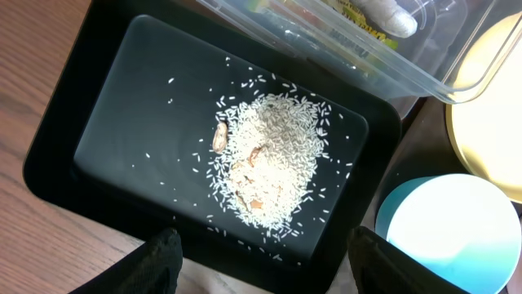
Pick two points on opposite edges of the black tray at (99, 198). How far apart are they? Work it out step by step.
True size ≈ 27.1 cm
Edge pixels: (61, 81), (364, 210)
Size in the image = √((364 − 61)² + (210 − 81)²) = 329 px
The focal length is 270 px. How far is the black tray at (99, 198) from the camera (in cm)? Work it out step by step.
Distance from the camera = focal length × true size / size in the image = 270 × 27.1 / 329 = 22.2 cm
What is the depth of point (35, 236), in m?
0.250
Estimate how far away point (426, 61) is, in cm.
25.7
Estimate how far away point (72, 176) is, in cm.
24.4
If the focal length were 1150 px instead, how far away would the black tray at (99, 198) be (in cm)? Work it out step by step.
Distance from the camera = focal length × true size / size in the image = 1150 × 27.1 / 329 = 94.7 cm
